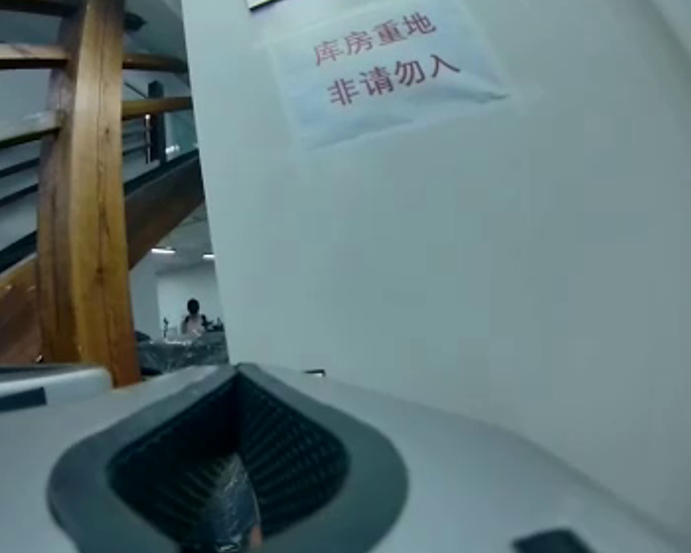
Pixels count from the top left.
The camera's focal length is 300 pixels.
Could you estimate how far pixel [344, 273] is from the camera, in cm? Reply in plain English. Somewhere near 36.9 cm.
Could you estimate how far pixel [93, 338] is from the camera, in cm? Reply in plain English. Somewhere near 42.6 cm.
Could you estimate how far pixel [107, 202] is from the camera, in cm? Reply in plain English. Somewhere near 47.8 cm.
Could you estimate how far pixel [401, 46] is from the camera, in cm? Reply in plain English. Somewhere near 34.9 cm.
